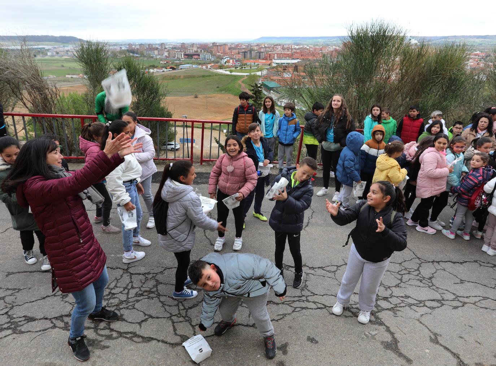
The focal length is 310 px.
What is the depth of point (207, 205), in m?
3.598
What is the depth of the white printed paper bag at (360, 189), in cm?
530.9
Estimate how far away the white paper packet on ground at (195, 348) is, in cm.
277.9
